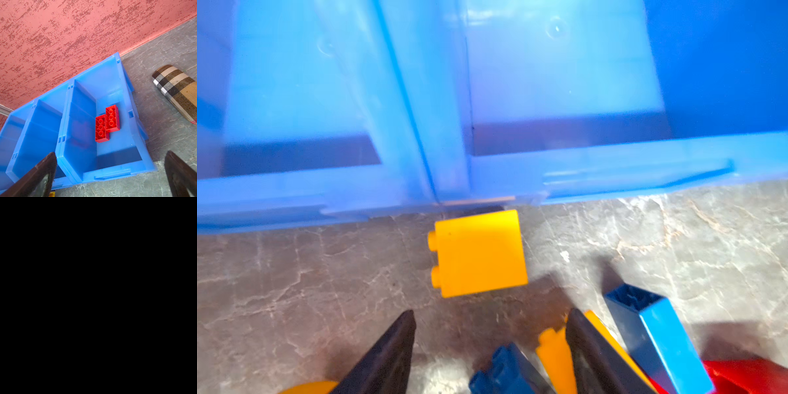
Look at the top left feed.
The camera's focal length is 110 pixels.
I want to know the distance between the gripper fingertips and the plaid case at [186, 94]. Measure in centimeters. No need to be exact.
I estimate 21 centimeters.
